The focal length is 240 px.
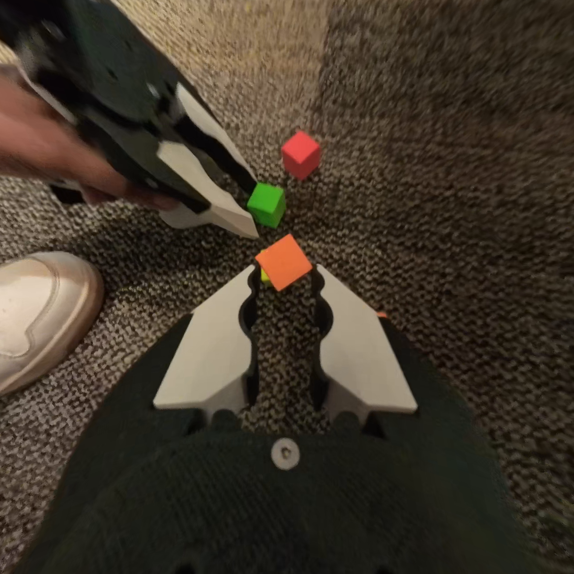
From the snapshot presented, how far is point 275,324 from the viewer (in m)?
0.215

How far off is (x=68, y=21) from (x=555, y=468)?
1.275 feet

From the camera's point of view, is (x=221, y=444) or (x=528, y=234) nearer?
(x=221, y=444)

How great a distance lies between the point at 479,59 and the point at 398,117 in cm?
10.8

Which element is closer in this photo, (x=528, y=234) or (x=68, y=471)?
(x=68, y=471)

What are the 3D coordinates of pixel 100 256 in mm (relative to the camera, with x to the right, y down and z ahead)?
(-188, -31, 243)

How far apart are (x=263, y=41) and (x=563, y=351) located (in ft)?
1.402

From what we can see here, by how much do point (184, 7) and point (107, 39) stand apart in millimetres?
295

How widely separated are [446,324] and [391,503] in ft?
0.644

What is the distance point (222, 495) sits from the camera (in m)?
0.044

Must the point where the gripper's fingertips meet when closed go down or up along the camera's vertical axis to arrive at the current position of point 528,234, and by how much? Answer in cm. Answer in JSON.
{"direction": "up", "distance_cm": 3.1}

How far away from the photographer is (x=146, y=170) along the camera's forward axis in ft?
0.412

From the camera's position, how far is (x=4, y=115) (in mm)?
116

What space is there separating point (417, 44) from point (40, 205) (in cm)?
44.5

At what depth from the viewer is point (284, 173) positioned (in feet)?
0.802

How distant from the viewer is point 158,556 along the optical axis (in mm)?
38

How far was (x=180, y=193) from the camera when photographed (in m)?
0.142

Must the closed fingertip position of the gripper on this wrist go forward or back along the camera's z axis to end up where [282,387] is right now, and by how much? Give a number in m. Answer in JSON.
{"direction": "forward", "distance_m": 0.051}

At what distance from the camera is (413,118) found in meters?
0.244

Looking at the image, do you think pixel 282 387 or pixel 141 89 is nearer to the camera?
pixel 141 89

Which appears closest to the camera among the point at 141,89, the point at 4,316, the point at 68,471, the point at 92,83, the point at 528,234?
the point at 68,471

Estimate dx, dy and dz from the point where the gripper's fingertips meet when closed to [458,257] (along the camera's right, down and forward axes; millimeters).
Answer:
(152, -12, 60)

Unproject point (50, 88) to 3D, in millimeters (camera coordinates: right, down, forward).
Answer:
(-102, -86, 105)

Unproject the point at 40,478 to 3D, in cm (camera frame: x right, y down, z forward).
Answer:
(-20.8, 16.2, 20.3)

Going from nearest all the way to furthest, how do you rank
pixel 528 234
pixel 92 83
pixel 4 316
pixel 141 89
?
pixel 92 83, pixel 141 89, pixel 4 316, pixel 528 234

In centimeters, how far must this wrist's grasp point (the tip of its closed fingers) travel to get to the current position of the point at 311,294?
7.2

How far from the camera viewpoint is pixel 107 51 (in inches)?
4.63
